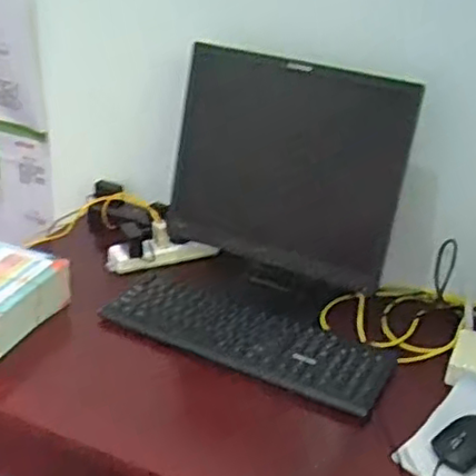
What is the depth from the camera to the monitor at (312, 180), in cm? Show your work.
Edge pixels: (178, 143), (401, 188)
Actual size parallel to the image plane ≈ 34.2 cm
Apparent size = √((401 − 178)² + (188 − 143)²) = 227 px
Focal length ≈ 710 px
Distance from the camera = focal length × actual size ÷ apparent size = 710 × 34.2 ÷ 227 = 107.0 cm
